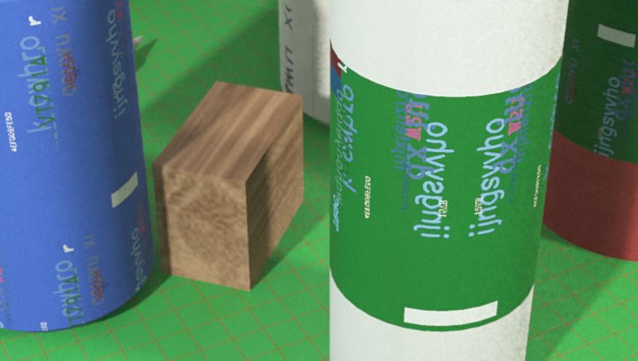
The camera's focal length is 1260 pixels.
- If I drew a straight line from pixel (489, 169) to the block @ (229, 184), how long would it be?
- Somewhere around 0.109 m.
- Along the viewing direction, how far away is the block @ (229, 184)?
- Estimated at 0.398 m.
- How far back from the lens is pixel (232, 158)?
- 0.407 m or so.
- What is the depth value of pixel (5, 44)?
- I'd say 0.339 m.
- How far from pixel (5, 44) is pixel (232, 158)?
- Straight line: 0.093 m.
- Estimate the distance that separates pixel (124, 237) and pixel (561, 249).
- I'd say 0.153 m.
